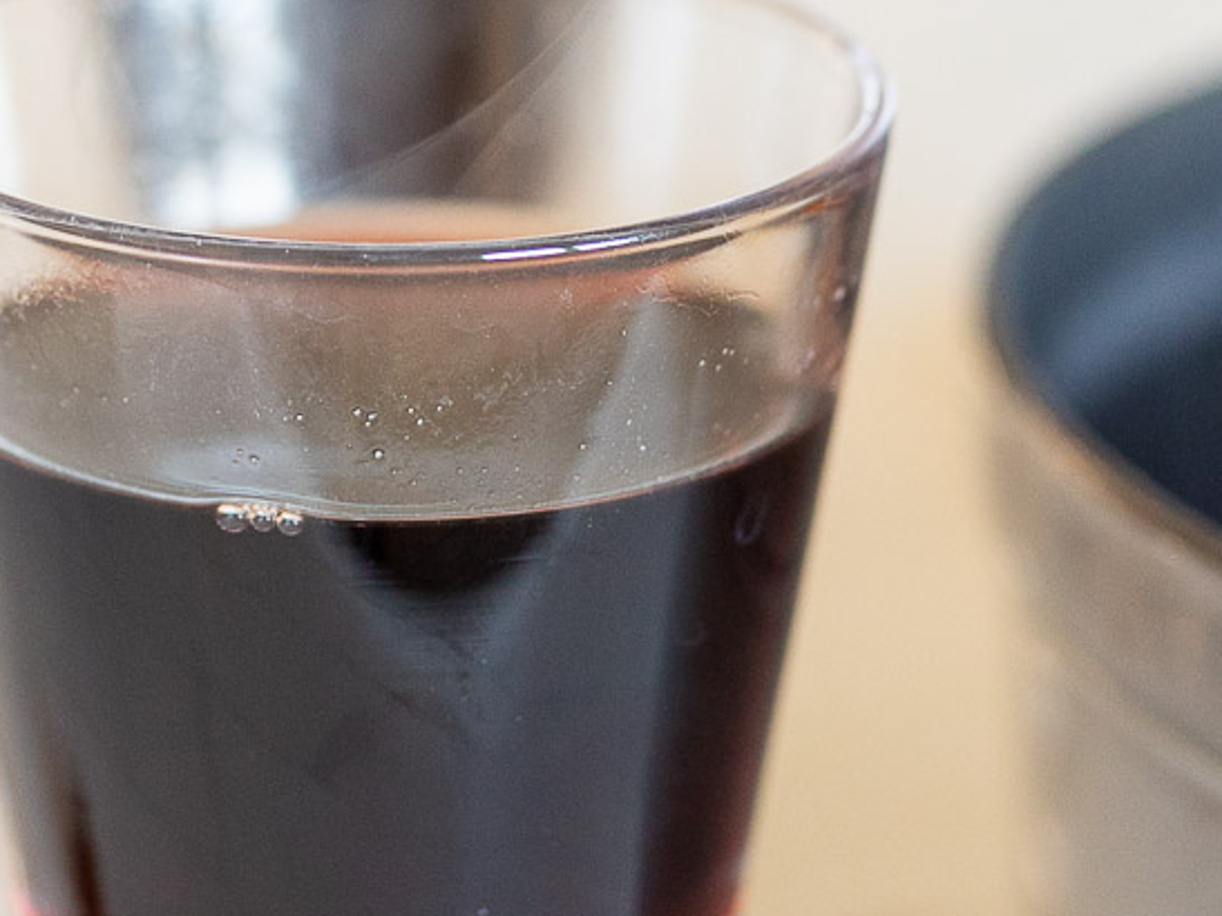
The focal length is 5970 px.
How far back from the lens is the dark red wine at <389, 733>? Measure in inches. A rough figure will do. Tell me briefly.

About 16 inches.

